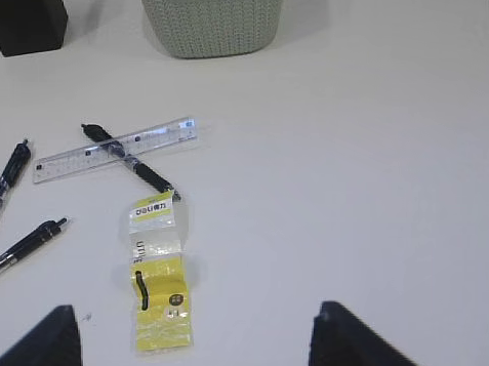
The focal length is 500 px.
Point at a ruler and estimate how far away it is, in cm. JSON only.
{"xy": [77, 160], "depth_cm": 48.1}
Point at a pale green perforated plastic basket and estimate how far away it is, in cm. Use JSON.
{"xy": [198, 21], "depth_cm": 50.7}
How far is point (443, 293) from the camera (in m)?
0.349
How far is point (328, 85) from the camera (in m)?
0.496
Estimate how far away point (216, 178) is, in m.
0.444
